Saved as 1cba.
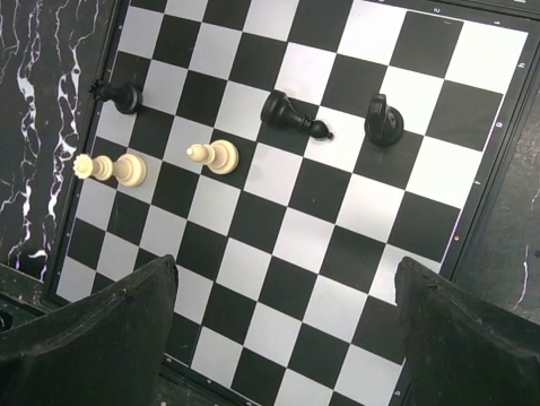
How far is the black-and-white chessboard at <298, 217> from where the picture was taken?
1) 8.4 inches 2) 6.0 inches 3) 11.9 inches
3) 11.9 inches

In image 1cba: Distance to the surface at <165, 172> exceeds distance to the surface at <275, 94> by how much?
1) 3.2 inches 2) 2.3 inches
2) 2.3 inches

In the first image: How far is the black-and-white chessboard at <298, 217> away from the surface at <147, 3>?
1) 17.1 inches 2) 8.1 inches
2) 8.1 inches

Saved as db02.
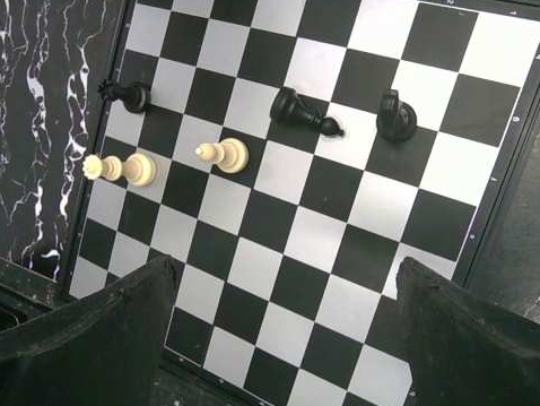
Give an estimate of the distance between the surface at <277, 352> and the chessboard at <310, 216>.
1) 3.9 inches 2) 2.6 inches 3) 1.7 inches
1) 3.9 inches

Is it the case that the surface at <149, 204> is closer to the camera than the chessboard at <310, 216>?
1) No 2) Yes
1) No

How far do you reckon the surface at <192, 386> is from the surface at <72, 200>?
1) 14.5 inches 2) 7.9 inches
2) 7.9 inches

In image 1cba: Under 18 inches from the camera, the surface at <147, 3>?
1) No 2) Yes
2) Yes

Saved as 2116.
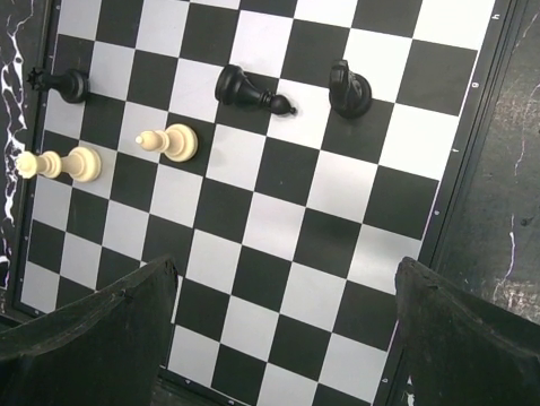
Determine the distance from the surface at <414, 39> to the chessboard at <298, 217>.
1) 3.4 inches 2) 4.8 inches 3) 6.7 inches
2) 4.8 inches

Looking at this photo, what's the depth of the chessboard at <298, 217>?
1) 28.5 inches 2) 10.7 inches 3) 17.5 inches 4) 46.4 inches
2) 10.7 inches

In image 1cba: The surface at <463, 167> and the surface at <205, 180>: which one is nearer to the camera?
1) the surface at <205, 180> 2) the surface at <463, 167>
2) the surface at <463, 167>

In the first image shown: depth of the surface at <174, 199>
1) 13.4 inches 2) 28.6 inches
1) 13.4 inches

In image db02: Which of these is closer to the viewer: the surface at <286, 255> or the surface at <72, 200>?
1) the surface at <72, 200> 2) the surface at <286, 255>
2) the surface at <286, 255>

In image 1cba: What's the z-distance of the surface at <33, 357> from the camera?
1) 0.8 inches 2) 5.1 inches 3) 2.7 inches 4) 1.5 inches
3) 2.7 inches

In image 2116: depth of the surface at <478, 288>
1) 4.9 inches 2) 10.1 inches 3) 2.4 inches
2) 10.1 inches

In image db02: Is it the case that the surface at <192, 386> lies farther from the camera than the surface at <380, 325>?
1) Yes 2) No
1) Yes

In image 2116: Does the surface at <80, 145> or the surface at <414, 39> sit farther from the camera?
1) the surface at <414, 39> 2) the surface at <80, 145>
2) the surface at <80, 145>

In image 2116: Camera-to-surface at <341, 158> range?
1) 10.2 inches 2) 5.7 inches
1) 10.2 inches

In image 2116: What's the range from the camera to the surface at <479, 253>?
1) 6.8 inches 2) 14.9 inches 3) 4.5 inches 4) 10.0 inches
4) 10.0 inches

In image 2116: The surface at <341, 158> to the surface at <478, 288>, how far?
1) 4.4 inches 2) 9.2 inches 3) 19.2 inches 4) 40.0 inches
1) 4.4 inches

